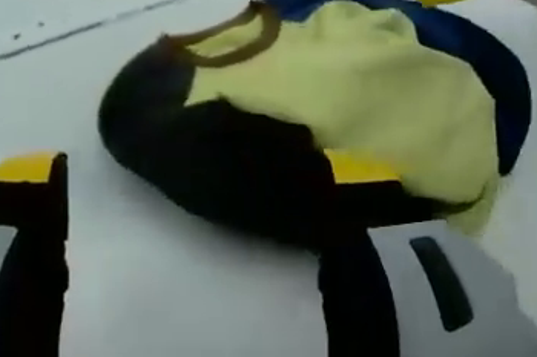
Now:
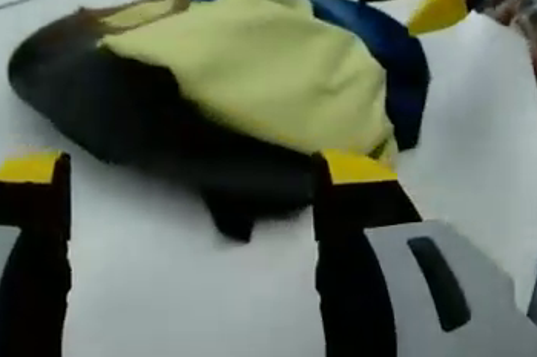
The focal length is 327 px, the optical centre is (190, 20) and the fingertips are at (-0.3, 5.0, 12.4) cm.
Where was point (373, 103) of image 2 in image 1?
[488, 139]
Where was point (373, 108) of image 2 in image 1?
[488, 144]
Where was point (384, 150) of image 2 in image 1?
[489, 185]
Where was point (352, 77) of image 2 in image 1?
[472, 113]
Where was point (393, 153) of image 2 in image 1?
[496, 187]
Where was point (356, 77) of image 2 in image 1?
[475, 113]
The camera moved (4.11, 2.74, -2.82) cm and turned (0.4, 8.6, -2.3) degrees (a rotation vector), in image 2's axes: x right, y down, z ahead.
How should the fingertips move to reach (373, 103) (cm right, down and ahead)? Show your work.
In image 1: (488, 139)
Lens distortion: too large to triangulate
Depth ~ 17.4 cm
Right of the camera ~ 11.3 cm
Down from the camera ~ 5.1 cm
From the fingertips = (right, down, depth) - fingertips = (11.3, 5.1, 17.4) - (-0.3, 5.0, 12.4) = (11.6, 0.1, 5.0) cm
Between the fingers? no
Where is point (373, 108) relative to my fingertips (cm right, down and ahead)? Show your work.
In image 1: (488, 144)
Lens distortion: too large to triangulate
Depth ~ 17.3 cm
Right of the camera ~ 11.3 cm
Down from the camera ~ 5.4 cm
From the fingertips = (right, down, depth) - fingertips = (11.3, 5.4, 17.3) - (-0.3, 5.0, 12.4) = (11.6, 0.4, 4.9) cm
Between the fingers? no
